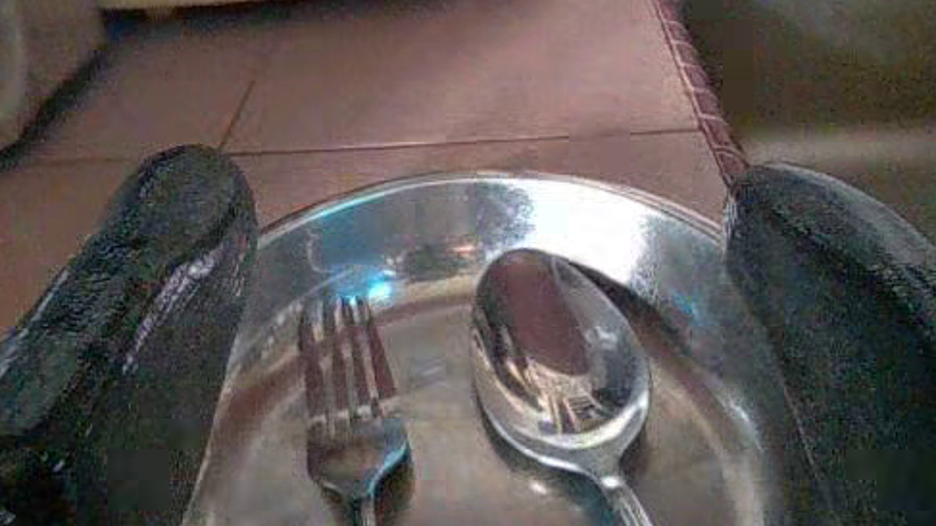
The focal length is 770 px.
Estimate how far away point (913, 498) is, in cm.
6.7
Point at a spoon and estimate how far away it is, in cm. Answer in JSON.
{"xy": [566, 373], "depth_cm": 17.7}
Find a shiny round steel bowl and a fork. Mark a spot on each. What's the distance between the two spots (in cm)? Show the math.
Shiny round steel bowl: pixel (704, 346), depth ~ 18.0 cm
Fork: pixel (350, 429), depth ~ 18.2 cm
Difference across the image ~ 8.5 cm
Depth difference = 18.2 - 18.0 = 0.2 cm
Straight-line distance = sqrt(difference across the image**2 + depth difference**2) = sqrt(8.5**2 + 0.2**2) = 8.5 cm
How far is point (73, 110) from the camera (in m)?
0.32
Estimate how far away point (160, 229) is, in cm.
8.0
